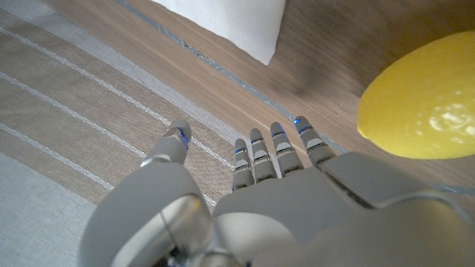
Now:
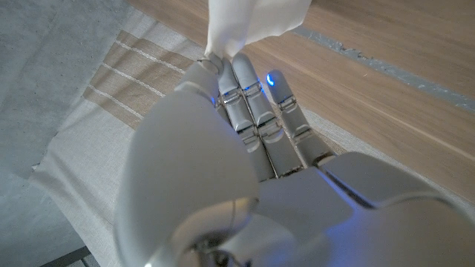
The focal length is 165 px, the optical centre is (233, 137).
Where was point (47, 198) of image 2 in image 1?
out of view
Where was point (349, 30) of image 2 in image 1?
[180, 27]
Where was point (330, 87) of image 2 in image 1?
[200, 84]
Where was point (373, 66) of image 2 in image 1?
[212, 65]
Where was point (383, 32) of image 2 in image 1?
[200, 33]
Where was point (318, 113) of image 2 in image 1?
[207, 111]
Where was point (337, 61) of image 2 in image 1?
[190, 58]
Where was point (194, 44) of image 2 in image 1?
[67, 21]
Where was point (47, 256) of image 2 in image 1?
out of view
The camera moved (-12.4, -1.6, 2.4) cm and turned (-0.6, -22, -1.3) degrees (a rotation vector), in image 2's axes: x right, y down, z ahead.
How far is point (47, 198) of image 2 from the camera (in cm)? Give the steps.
Match in image 1: out of view, so can't triangulate
Estimated depth: about 88.2 cm
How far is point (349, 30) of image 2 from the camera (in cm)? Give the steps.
Match in image 1: (180, 27)
Lens distortion: small, but non-square pixels can throw off triangulation
Estimated depth: about 20.6 cm
